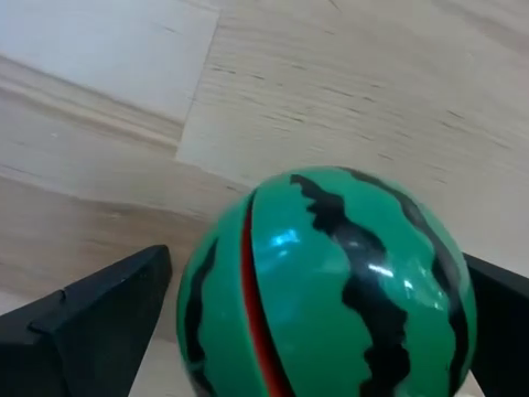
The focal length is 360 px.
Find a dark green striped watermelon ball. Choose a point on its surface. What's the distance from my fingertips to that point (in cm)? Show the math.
Where the fingertips would meet: pixel (307, 264), depth ≈ 11.0 cm
Dark green striped watermelon ball: pixel (326, 291), depth ≈ 6.2 cm
Forward = object depth − fingertip depth = 6.2 − 11.0 = -4.8 cm
Right of the fingertips ≈ -0.1 cm
Down from the fingertips ≈ -0.3 cm
Distance = √(forward² + right² + down²) = √((-4.8)² + (-0.1)² + (-0.3)²) = 4.8 cm
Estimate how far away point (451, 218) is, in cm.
11.7
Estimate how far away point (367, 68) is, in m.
0.104
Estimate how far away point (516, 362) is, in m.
0.074
